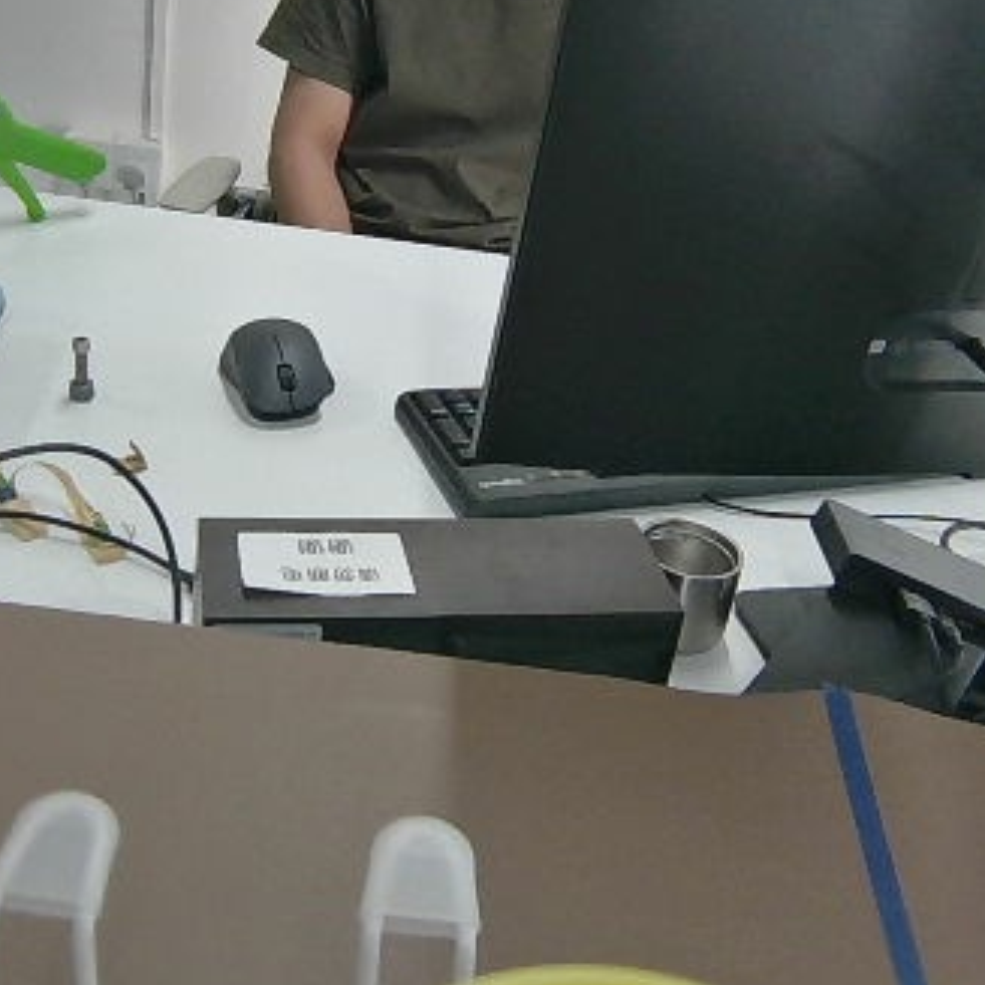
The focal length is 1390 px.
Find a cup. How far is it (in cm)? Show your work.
Location: (697, 555)
Endpoints: (685, 518), (720, 640)
Span in the image = √((720 − 685)² + (640 − 518)²) = 127 px
Real span ≈ 6.7 cm
Distance from the camera = focal length × real span / span in the image = 1390 × 6.7 / 127 = 73.3 cm
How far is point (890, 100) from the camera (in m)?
0.570
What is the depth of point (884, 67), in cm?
56.2
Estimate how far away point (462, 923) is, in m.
0.244
